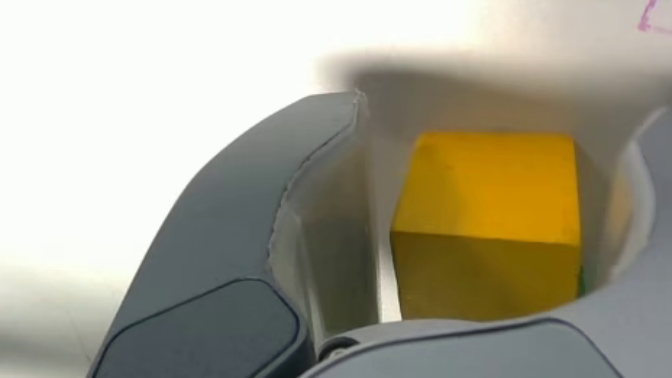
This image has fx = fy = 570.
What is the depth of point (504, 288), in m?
0.122
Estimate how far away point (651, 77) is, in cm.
13.1
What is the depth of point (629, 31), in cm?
12.6
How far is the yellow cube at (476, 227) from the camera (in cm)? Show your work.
Physical span ≈ 3.9 cm
Edges: (393, 227), (580, 227)
Apparent span = 580 - 393 = 187 px
Distance from the camera = focal length × physical span / apparent span = 570 × 3.9 / 187 = 11.9 cm
